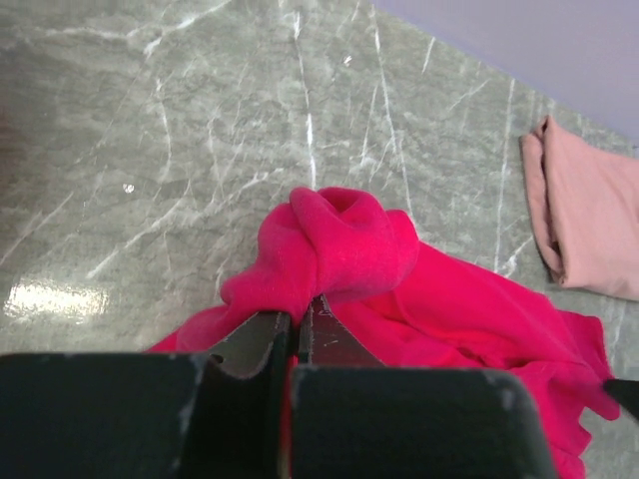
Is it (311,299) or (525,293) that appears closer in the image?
(311,299)

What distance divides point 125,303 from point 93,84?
0.519 feet

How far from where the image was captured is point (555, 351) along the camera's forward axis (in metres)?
0.394

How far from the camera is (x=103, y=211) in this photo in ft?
0.858

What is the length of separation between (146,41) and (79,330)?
0.221m

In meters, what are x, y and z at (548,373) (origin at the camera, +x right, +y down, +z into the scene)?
(0.233, 0.133, 0.391)

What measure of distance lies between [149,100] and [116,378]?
0.306 meters

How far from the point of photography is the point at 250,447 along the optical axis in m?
0.060

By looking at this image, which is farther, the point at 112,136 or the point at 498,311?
the point at 498,311

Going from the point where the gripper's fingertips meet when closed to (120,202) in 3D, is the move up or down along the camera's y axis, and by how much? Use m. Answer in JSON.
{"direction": "up", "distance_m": 0.045}

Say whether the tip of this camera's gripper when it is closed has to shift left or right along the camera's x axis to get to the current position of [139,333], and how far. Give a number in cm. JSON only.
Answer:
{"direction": "left", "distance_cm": 11.2}

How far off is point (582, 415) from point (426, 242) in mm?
293

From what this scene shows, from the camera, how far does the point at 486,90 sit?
506 millimetres

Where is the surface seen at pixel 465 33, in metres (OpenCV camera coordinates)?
(0.182, -0.257, 0.477)

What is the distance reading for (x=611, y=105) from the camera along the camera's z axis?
602 mm

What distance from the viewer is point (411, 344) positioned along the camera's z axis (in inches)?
13.03

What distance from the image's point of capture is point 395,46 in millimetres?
439

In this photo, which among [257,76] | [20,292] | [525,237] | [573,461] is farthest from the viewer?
[525,237]

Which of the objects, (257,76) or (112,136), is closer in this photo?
(112,136)

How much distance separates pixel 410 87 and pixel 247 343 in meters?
0.419

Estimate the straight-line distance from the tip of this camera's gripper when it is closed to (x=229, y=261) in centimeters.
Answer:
15.8

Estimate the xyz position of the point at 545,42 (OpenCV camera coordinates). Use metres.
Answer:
(0.287, -0.252, 0.487)

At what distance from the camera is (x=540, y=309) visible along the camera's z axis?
16.15 inches

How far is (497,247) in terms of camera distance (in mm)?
447

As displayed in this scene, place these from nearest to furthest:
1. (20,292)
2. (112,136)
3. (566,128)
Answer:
1. (20,292)
2. (112,136)
3. (566,128)

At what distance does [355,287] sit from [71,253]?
20.2 cm

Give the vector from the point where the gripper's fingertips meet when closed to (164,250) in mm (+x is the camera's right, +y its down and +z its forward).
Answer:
(-102, -11, 125)
